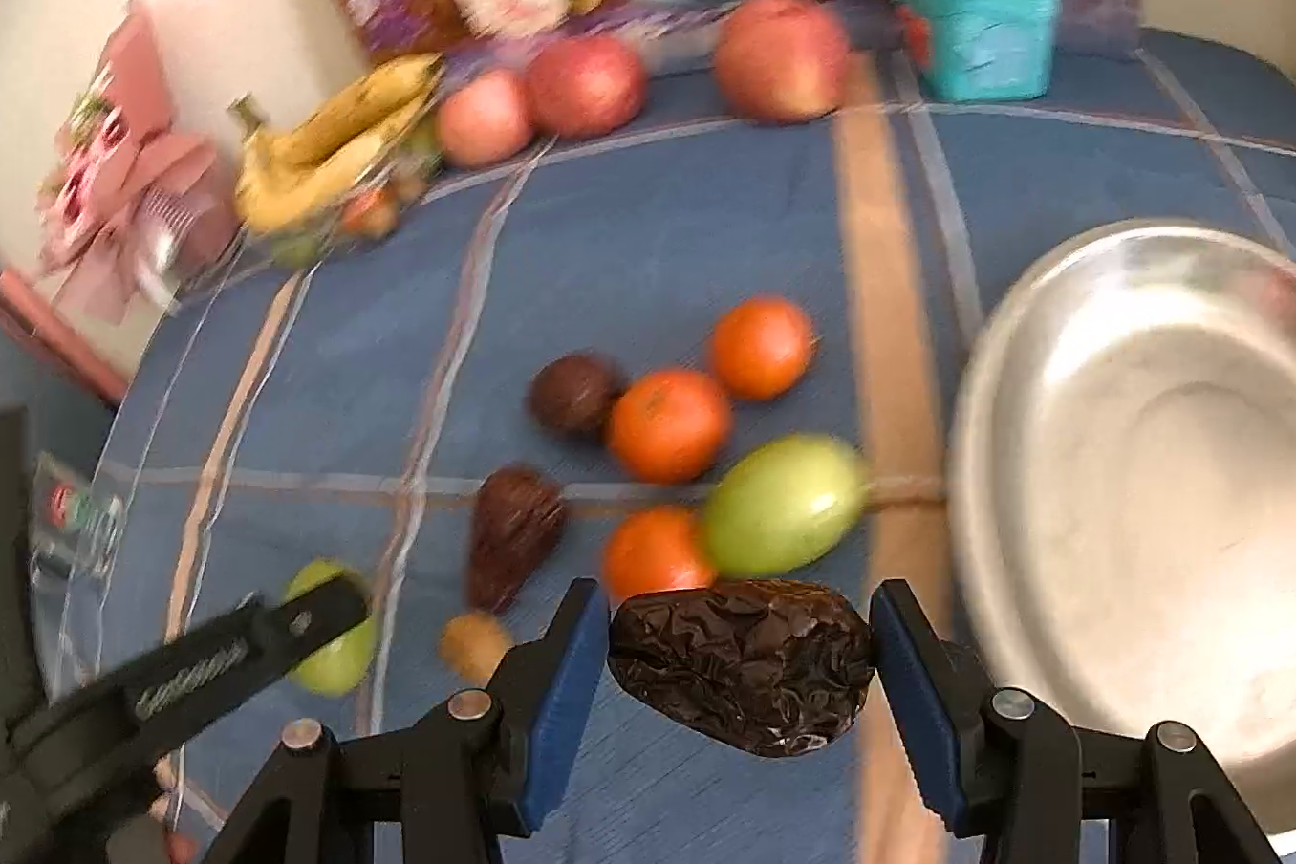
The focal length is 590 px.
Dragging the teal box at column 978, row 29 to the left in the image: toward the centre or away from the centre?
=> toward the centre
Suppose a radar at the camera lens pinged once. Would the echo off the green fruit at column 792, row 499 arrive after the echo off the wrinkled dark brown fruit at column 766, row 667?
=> yes
